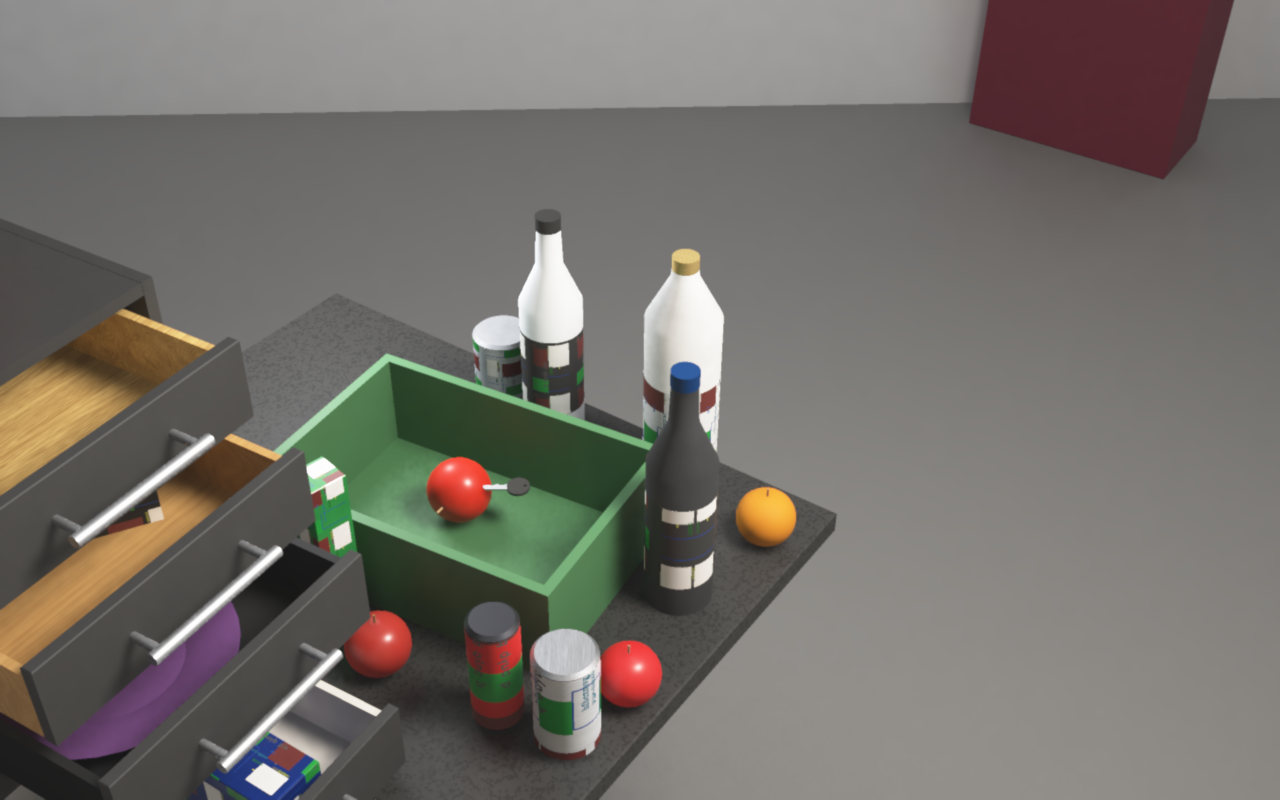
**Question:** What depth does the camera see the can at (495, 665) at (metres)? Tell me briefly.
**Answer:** I'd say 1.38 m.

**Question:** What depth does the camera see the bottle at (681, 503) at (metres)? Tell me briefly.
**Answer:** I'd say 1.47 m.

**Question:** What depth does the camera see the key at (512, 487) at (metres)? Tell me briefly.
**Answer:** I'd say 1.64 m.

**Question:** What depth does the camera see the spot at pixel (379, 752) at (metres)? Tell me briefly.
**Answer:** I'd say 1.34 m.

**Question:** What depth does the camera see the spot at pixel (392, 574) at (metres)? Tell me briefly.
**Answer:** I'd say 1.53 m.

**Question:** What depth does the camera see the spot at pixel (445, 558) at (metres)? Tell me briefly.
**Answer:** I'd say 1.47 m.

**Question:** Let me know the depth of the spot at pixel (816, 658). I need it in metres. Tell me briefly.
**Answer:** It's 2.65 m away.

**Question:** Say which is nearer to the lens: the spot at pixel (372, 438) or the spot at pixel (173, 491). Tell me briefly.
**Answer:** The spot at pixel (173, 491) is the nearer one.

